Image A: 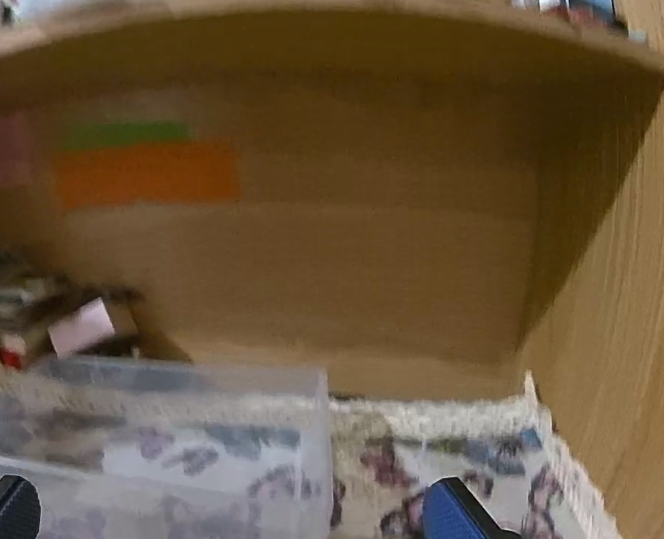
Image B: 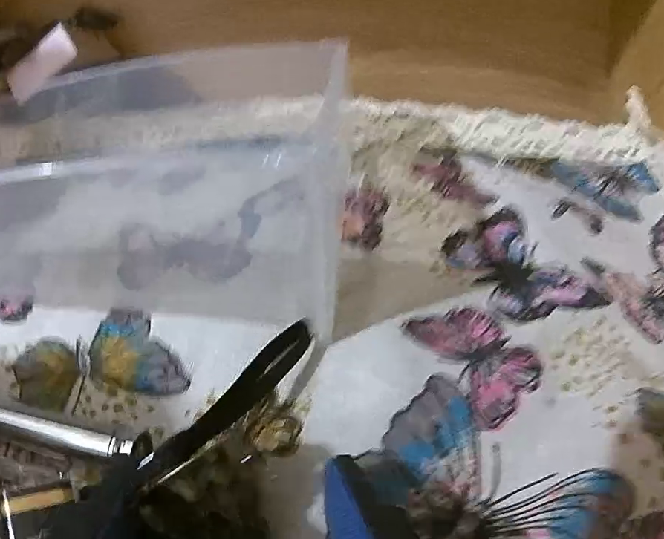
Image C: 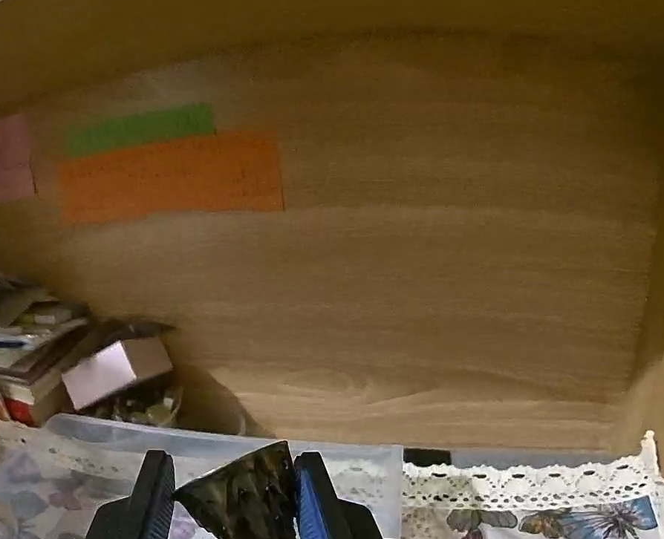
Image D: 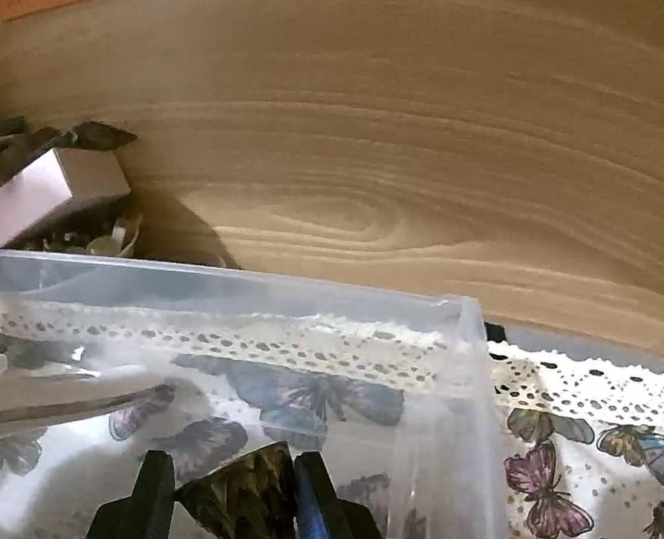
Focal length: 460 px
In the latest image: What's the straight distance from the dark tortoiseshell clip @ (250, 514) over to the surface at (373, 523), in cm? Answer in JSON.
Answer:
{"result_cm": 3.4}
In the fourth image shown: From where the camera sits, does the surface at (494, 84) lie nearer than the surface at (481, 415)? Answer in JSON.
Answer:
{"result": false}
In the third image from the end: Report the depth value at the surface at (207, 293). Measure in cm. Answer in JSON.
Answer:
{"result_cm": 16.7}
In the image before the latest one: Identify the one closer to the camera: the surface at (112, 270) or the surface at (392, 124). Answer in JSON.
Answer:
{"result": "surface at (392, 124)"}
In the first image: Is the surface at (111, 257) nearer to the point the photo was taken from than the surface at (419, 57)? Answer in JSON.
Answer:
{"result": false}
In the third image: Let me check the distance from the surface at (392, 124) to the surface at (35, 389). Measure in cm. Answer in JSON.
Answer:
{"result_cm": 35.0}
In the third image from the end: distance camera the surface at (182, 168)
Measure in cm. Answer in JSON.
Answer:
{"result_cm": 13.0}
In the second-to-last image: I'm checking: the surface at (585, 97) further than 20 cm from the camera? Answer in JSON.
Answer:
{"result": true}
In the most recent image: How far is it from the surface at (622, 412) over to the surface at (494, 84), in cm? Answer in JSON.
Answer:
{"result_cm": 19.4}
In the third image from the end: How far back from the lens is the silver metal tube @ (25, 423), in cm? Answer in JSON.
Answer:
{"result_cm": 12.6}
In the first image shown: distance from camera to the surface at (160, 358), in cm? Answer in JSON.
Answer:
{"result_cm": 48.7}
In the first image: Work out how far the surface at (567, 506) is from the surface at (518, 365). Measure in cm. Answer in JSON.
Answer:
{"result_cm": 18.5}
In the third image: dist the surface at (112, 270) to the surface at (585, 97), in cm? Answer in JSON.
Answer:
{"result_cm": 42.8}
